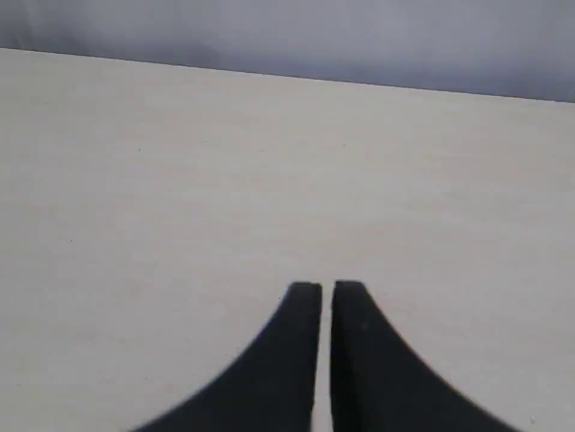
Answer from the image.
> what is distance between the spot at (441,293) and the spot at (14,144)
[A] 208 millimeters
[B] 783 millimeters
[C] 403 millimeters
C
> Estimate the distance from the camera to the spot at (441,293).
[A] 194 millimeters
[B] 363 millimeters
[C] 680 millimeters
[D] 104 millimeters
B
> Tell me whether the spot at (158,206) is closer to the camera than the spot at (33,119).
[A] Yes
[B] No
A
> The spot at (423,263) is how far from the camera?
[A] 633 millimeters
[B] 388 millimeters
B
